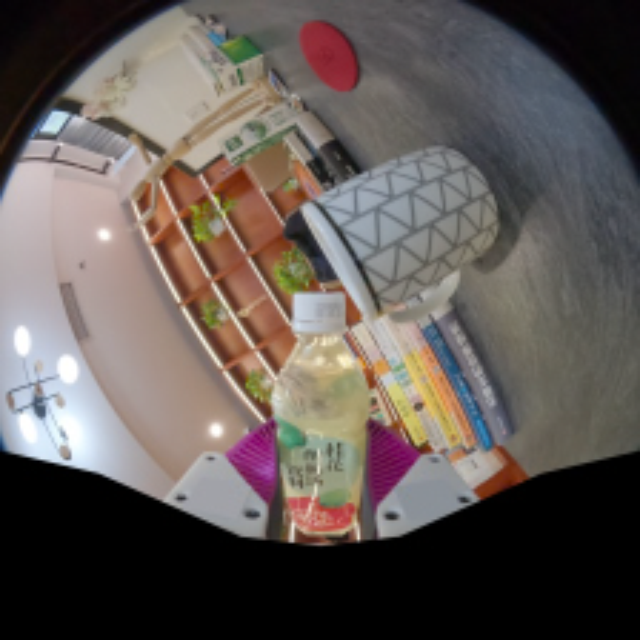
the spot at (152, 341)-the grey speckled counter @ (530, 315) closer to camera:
the grey speckled counter @ (530, 315)
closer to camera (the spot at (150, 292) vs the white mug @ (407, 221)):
the white mug @ (407, 221)
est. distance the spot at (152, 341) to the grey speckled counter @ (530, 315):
2.51 m
